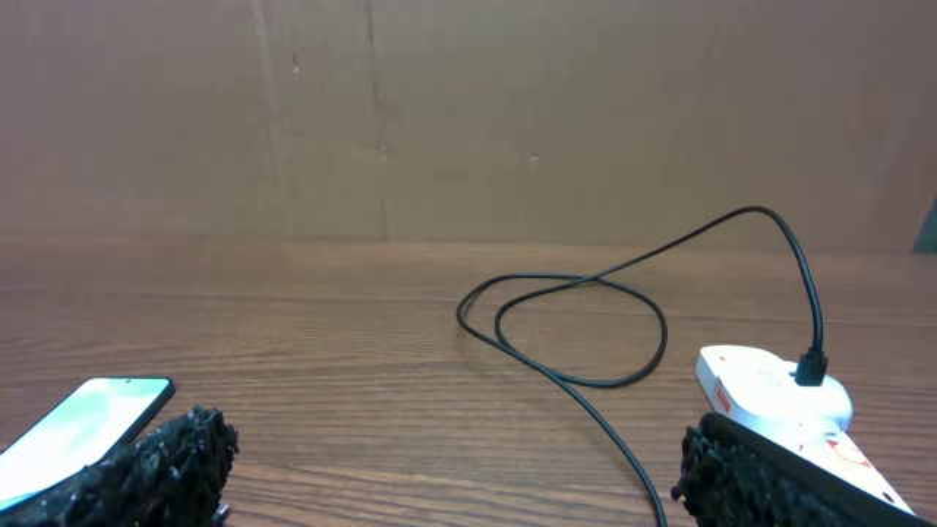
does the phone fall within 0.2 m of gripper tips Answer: No
